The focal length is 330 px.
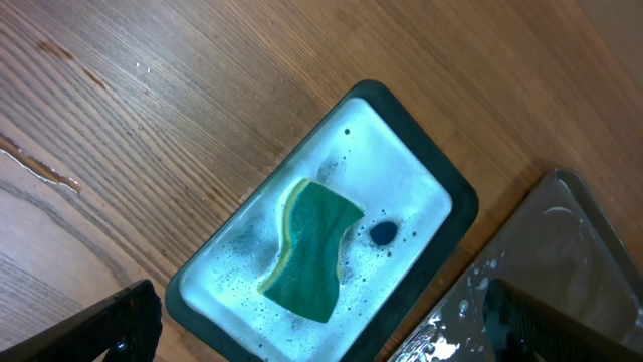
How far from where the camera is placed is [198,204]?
29.3 cm

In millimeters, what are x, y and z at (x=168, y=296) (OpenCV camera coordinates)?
(-133, 98, 279)

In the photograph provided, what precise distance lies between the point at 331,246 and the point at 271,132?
122mm

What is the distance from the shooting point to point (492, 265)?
15.26 inches

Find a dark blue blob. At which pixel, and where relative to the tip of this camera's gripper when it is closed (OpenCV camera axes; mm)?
(383, 233), offset (65, 20, 245)

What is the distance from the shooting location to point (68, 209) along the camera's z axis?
263 millimetres

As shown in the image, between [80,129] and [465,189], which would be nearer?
[80,129]

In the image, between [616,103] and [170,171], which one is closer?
[170,171]

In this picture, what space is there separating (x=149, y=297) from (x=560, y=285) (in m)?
0.496

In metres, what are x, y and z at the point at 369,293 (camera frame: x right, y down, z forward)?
(0.048, 0.113, 0.333)

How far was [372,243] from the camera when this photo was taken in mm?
336

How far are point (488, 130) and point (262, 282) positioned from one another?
315mm

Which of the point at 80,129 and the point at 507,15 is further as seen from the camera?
the point at 507,15

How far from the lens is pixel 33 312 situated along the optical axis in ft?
0.834

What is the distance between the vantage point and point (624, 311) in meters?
0.454

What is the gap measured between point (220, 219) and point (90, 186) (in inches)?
4.25

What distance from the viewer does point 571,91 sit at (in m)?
0.440

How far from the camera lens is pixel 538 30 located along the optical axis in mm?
425
